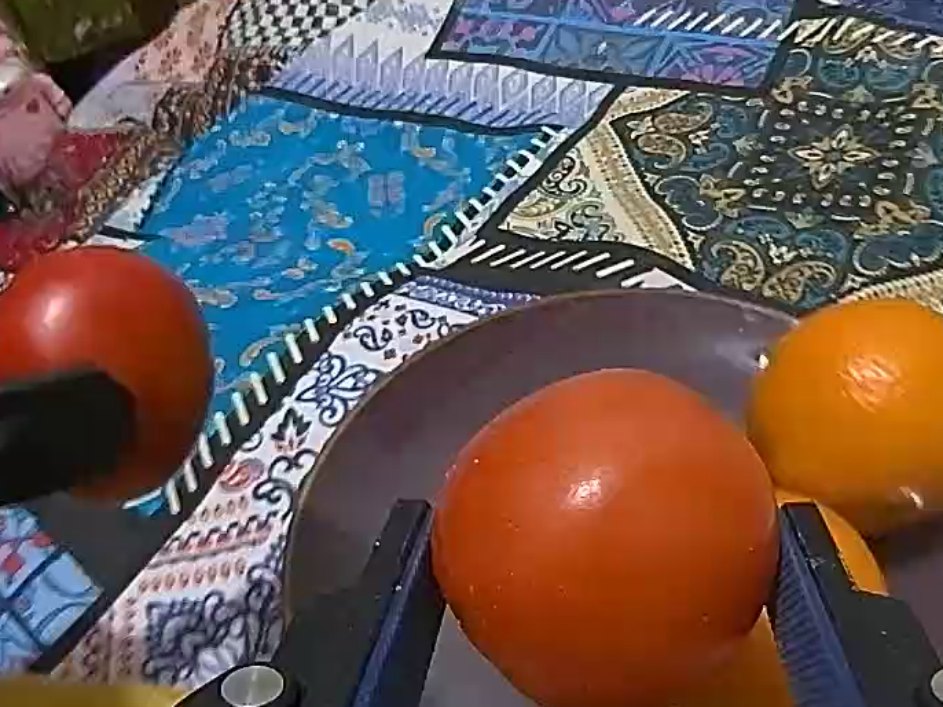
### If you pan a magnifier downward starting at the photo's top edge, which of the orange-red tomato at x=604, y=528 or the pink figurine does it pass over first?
the pink figurine

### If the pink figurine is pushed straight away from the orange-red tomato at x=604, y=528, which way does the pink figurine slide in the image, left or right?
left

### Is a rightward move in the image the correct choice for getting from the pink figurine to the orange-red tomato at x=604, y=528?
yes

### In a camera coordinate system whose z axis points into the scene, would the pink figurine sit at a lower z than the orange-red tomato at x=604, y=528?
no

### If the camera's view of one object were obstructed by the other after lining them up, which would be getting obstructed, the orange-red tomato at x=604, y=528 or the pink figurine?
the pink figurine

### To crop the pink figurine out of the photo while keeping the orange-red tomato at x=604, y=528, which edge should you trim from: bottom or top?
top

